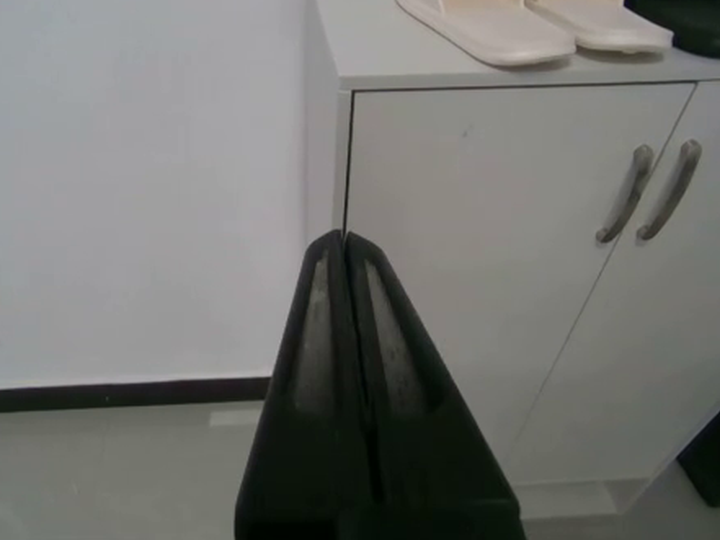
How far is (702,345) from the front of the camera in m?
0.678

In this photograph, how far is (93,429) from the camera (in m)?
0.983

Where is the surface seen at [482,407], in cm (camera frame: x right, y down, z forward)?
(15.4, 17.7, 69.9)

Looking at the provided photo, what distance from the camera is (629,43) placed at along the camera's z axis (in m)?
0.405

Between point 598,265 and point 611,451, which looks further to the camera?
point 611,451

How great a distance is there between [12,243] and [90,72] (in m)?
0.314

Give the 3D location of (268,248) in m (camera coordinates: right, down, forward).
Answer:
(-0.149, -0.033, 0.838)

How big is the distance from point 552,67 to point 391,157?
132 millimetres

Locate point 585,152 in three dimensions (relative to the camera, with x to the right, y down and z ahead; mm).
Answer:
(182, -96, 456)

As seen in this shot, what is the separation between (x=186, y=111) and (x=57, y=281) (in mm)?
374

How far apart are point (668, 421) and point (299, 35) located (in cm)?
72.7

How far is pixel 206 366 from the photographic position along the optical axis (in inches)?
39.39

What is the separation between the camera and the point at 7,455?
92.8 centimetres

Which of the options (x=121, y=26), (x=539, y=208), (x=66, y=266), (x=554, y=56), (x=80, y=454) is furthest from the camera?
(x=80, y=454)

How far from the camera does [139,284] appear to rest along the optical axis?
33.22 inches

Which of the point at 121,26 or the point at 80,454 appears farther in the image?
the point at 80,454

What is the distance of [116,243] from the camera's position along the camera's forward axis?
0.785m

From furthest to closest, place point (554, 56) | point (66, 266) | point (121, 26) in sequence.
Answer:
1. point (66, 266)
2. point (121, 26)
3. point (554, 56)

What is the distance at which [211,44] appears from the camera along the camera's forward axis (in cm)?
63.0

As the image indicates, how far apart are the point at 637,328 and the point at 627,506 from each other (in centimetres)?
53.9

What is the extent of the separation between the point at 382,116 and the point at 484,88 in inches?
2.99

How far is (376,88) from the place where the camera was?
0.379 metres
